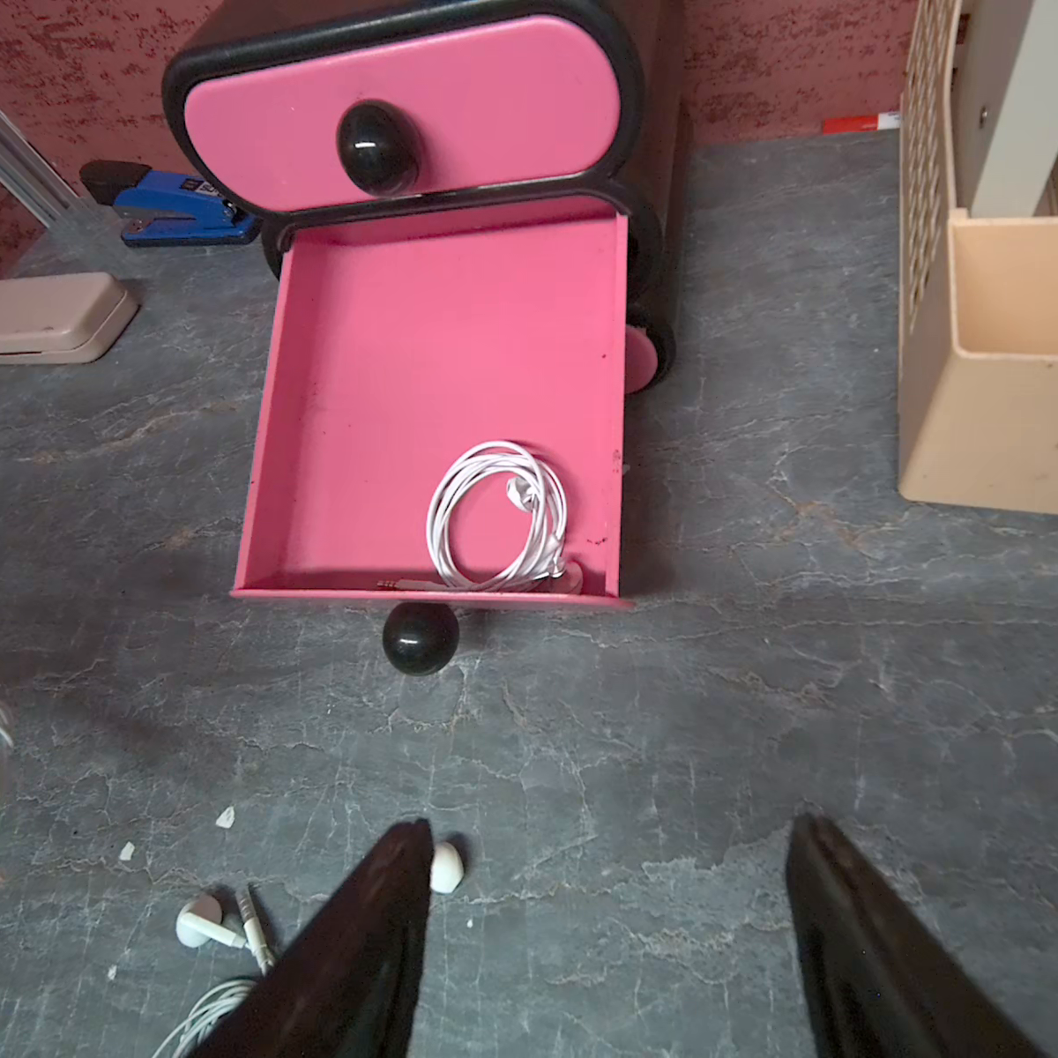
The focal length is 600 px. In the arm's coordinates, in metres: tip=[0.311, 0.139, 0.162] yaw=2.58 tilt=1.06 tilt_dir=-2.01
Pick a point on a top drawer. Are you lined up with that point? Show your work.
Top drawer: pixel (497, 93)
Going straight down, the gripper lands at: (691, 904)
Gap right in the picture ≈ -0.037 m
Gap up in the picture ≈ 0.225 m
Picture right, in the arm's axes = (cos(yaw), sin(yaw)) = (cos(2.58), sin(2.58)) = (-0.846, 0.533)
Picture up, in the arm's axes = (-sin(yaw), cos(yaw)) = (-0.533, -0.846)
Move = gap right × picture right + gap up × picture up = -0.037 × (-0.846, 0.533) + 0.225 × (-0.533, -0.846) = (-0.089, -0.210) m
Goal = tip + move = (0.311, 0.139) + (-0.089, -0.210) = (0.222, -0.071) m
Distance to move = √((-0.089)² + (-0.210)²) = 0.228 m
Lined up (within 0.02 m)? 0.228 ≥ 0.02, so no
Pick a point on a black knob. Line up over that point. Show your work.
Black knob: pixel (374, 134)
Going straight down, the gripper lands at: (691, 904)
Gap right in the picture ≈ -0.081 m
Gap up in the picture ≈ 0.214 m
Picture right, in the arm's axes = (cos(yaw), sin(yaw)) = (cos(2.58), sin(2.58)) = (-0.846, 0.533)
Picture up, in the arm's axes = (-sin(yaw), cos(yaw)) = (-0.533, -0.846)
Move = gap right × picture right + gap up × picture up = -0.081 × (-0.846, 0.533) + 0.214 × (-0.533, -0.846) = (-0.046, -0.224) m
Goal = tip + move = (0.311, 0.139) + (-0.046, -0.224) = (0.265, -0.085) m
Distance to move = √((-0.046)² + (-0.224)²) = 0.229 m
Lined up before the move (within 0.02 m)? 0.229 ≥ 0.02, so no
